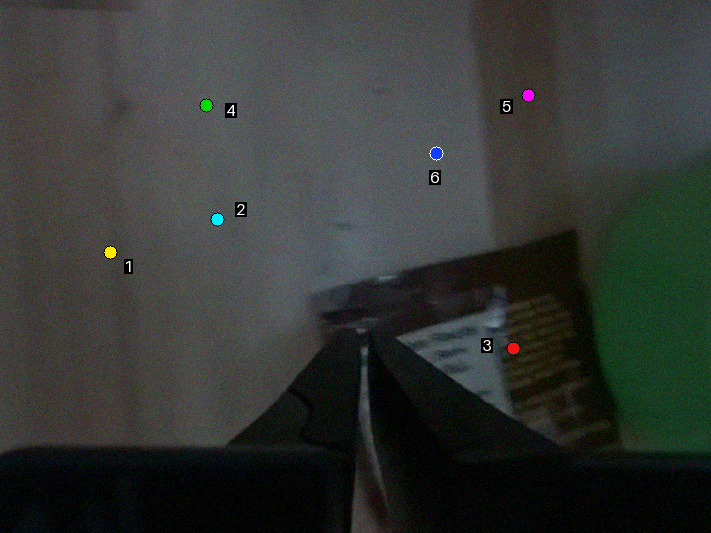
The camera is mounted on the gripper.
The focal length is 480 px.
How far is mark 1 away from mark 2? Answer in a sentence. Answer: Measured point to point, mark 1 and mark 2 are 2.6 cm apart.
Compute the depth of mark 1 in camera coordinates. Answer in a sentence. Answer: The picture puts mark 1 at a depth of 11.0 cm.
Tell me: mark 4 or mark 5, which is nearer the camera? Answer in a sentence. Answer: Looking at mark 4 and mark 5, the camera sits closer to mark 4.
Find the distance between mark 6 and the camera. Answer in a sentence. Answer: In this image, the depth of mark 6 is roughly 13.5 cm.
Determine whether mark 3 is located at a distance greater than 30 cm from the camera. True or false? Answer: False
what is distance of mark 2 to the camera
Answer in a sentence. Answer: The distance from the camera to mark 2 is 11.7 cm.
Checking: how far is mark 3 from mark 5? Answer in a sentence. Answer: The distance from mark 3 to mark 5 is 7.4 cm.
